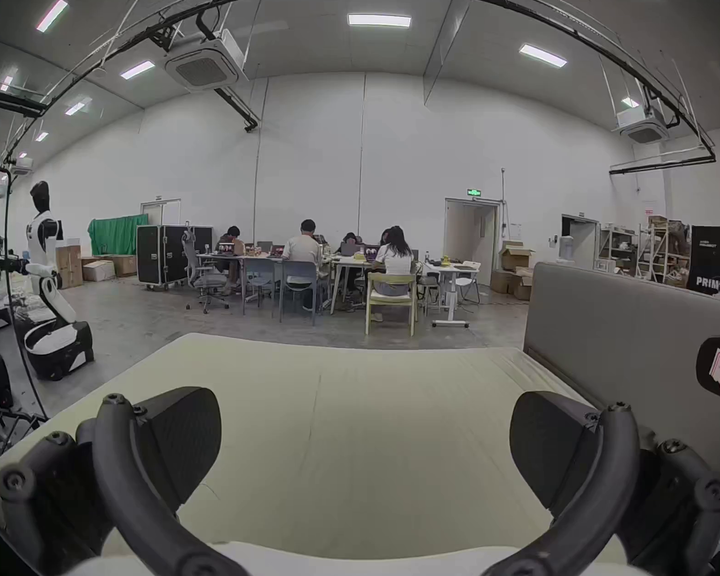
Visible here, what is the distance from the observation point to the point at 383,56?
440.9 cm

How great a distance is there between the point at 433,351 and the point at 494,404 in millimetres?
544

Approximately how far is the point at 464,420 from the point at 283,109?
710.5 centimetres

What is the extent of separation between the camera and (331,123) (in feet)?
17.76

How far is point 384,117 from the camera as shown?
5.37m

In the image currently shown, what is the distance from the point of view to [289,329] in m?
2.99

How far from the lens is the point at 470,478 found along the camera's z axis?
521 millimetres

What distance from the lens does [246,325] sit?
301.2 centimetres

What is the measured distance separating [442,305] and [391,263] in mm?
1595

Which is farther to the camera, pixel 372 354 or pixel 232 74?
pixel 232 74

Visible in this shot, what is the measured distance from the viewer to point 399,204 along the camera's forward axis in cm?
577.5

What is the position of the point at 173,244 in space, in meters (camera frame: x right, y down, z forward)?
(-3.818, -0.807, 4.380)

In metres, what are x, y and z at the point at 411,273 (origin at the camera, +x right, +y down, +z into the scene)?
(0.594, -0.166, 2.958)

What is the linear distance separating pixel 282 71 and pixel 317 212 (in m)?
4.02

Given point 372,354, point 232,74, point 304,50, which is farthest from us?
point 304,50

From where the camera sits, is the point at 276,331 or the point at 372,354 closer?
the point at 372,354

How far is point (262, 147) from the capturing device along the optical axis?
5.54 metres

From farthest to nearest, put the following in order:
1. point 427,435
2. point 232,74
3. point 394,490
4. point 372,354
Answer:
point 232,74 → point 372,354 → point 427,435 → point 394,490

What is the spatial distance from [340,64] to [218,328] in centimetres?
637.0

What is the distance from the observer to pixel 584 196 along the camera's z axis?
18.417 ft

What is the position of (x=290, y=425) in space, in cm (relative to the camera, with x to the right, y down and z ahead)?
(-22.4, 44.4, 74.9)

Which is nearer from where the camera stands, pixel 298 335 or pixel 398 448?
pixel 398 448

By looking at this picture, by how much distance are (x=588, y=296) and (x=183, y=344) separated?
6.527 feet
